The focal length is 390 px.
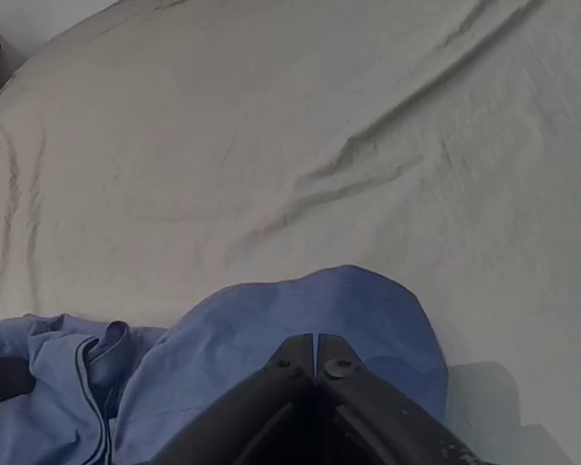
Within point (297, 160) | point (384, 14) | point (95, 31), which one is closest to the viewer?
point (297, 160)

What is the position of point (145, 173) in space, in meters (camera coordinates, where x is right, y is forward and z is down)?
(-0.174, 0.441, -0.066)

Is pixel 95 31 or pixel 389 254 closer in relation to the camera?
pixel 389 254

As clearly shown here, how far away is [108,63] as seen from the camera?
770 millimetres

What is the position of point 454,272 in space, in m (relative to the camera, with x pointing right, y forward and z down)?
(0.113, 0.254, 0.031)

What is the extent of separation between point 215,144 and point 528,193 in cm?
32.7

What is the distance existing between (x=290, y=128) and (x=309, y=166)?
0.068 metres

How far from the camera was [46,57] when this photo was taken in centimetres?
113.1

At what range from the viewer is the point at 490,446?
0.601 feet

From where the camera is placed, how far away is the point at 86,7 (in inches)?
50.28

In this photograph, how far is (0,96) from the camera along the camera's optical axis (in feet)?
3.467

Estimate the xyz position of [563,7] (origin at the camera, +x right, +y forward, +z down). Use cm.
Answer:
(38.3, 38.5, -30.3)

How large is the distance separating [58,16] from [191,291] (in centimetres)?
164.4

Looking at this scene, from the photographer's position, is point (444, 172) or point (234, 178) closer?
point (444, 172)

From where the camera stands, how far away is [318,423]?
0.088m

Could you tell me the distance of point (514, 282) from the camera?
0.233m

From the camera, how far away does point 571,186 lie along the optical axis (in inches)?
9.90

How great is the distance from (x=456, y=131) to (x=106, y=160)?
1.448 ft

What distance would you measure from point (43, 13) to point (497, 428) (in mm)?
1923

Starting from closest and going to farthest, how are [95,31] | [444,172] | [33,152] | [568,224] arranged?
[568,224], [444,172], [33,152], [95,31]

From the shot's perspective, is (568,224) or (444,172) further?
(444,172)

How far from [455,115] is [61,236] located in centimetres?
46.2

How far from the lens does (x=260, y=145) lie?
0.401 meters
